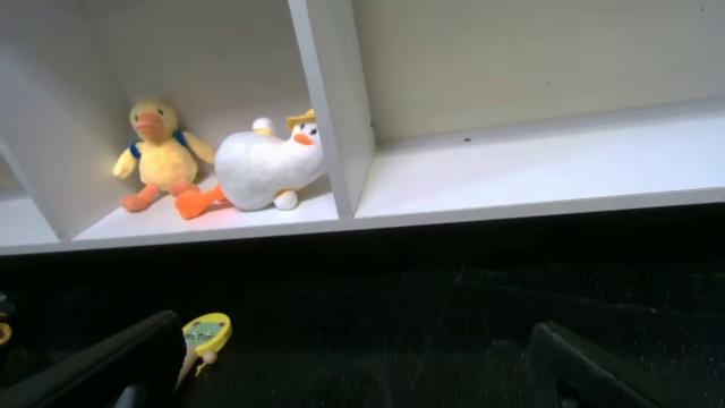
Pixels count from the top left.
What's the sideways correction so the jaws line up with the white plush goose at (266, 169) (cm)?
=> left 9.1 cm
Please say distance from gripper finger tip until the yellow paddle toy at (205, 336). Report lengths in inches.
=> 11.3 in
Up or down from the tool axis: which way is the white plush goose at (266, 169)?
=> down
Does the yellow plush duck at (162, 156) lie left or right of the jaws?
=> left
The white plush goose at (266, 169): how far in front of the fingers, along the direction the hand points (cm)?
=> 24.2 cm
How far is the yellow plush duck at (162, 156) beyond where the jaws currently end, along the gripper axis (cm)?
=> 33.6 cm
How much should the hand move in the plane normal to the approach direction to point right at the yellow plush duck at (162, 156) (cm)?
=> left 24.1 cm, down 8.1 cm
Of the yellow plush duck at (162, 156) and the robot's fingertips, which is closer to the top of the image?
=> the yellow plush duck at (162, 156)
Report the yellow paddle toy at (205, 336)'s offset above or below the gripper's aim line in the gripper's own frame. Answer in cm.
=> down 18.7 cm
